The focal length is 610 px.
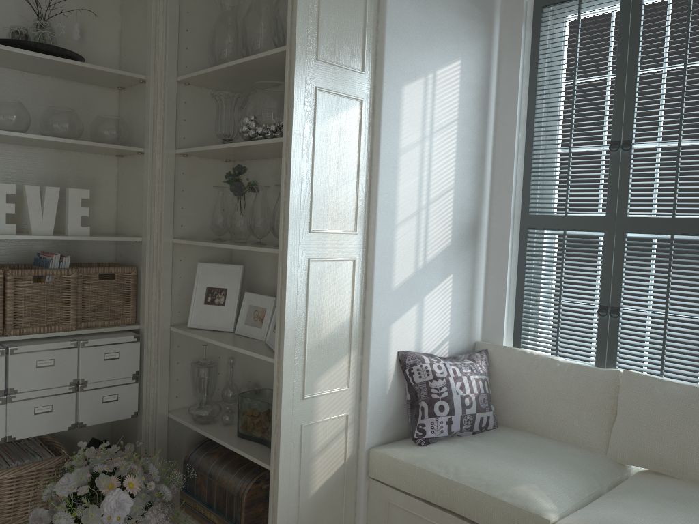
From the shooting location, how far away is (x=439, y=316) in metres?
2.68

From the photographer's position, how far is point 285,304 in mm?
2114

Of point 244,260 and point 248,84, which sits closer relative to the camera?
point 248,84

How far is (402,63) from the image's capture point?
2388mm

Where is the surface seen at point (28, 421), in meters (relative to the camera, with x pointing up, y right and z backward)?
(-0.65, -1.30, -2.44)

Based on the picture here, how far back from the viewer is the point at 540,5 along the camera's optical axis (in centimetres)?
268

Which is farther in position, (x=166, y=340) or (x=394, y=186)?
(x=166, y=340)

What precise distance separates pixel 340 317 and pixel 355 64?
95 centimetres

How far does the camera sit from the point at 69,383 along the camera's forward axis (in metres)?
2.55

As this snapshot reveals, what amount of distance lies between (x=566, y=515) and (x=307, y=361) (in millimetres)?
998

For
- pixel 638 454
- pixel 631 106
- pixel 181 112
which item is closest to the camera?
pixel 638 454

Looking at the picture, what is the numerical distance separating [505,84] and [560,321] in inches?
44.3

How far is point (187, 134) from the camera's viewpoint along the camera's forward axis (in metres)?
2.82

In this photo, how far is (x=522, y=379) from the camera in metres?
2.64

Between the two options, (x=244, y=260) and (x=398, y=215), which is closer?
(x=398, y=215)

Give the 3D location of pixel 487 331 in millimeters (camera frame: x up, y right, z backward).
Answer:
(-338, 667, -2922)

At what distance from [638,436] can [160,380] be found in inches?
79.8

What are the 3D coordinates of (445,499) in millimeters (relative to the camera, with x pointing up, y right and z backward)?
(-841, 340, -2146)

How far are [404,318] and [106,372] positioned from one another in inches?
51.9

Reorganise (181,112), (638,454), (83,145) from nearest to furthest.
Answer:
(638,454), (83,145), (181,112)

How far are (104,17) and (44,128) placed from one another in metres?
0.73

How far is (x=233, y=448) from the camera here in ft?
8.01

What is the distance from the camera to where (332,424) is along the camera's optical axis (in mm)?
2317
